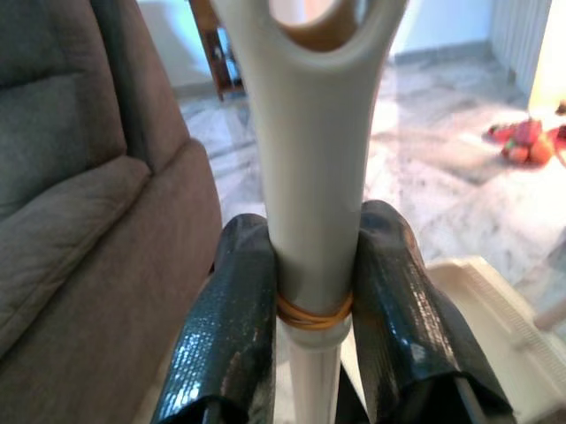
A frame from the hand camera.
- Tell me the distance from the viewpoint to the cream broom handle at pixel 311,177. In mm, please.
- about 68 millimeters
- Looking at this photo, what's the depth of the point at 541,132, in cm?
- about 134.0 centimeters
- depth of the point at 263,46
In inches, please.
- about 2.4 inches
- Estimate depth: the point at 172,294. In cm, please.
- about 88.7 centimeters
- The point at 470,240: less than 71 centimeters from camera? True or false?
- false
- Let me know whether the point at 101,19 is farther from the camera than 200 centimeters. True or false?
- false
